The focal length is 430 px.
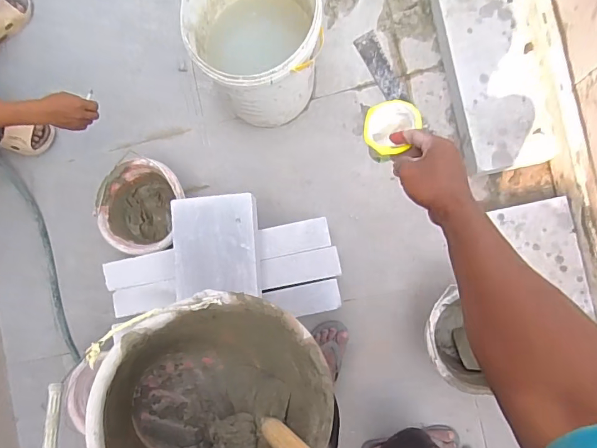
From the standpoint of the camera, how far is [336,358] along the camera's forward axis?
1162 mm

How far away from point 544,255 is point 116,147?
3.995ft

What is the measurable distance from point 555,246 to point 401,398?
1.830ft

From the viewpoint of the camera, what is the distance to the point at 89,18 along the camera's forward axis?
4.477 ft

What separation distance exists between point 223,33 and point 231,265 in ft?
1.924

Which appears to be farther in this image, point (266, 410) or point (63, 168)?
point (63, 168)

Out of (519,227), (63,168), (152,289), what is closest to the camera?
(152,289)

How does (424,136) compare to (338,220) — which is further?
(338,220)

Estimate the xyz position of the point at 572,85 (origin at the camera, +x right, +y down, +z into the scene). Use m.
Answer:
(0.635, -0.316, 1.108)

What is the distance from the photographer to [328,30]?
1324 millimetres

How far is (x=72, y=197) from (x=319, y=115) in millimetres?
792

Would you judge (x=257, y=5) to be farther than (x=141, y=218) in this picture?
No

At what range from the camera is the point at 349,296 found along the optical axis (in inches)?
48.82

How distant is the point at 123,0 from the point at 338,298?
1129 mm

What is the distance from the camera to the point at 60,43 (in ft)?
4.435

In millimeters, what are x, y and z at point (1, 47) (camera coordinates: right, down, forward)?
(-941, -554, 1343)

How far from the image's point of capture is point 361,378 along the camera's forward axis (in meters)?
1.195

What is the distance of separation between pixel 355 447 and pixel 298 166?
82.6cm

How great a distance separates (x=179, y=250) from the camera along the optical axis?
99.8 cm

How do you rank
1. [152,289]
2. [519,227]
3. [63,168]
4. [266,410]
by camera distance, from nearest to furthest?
[266,410]
[152,289]
[519,227]
[63,168]

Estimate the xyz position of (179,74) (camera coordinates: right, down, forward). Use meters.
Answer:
(-0.366, -0.445, 1.328)

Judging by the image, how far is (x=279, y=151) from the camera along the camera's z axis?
4.314 ft

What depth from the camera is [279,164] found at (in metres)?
1.313
